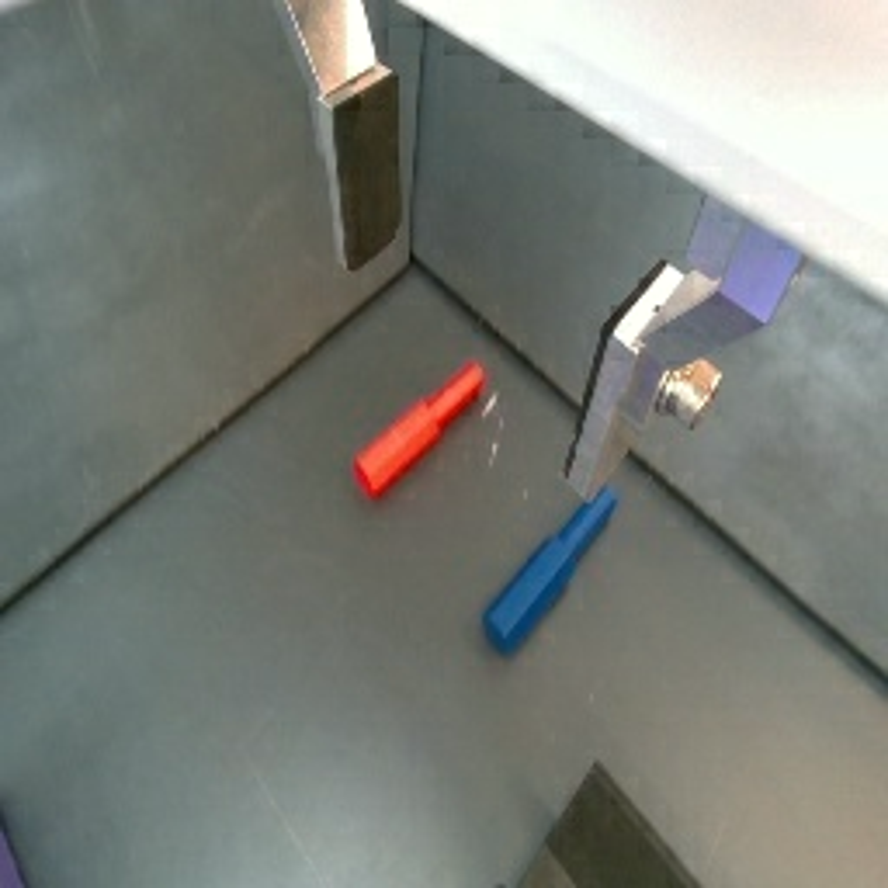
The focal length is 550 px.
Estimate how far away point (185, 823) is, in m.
0.26
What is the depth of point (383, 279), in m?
0.42
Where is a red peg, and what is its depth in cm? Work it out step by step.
Pixel: (424, 435)
Edge pixels: (360, 484), (478, 366)
Apparent size = sqrt((478 - 360)^2 + (484 - 366)^2) = 167 px
Physical size: about 10.2 cm
Distance = focal length * physical size / apparent size = 550 * 10.2 / 167 = 33.6 cm
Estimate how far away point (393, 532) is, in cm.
33.3
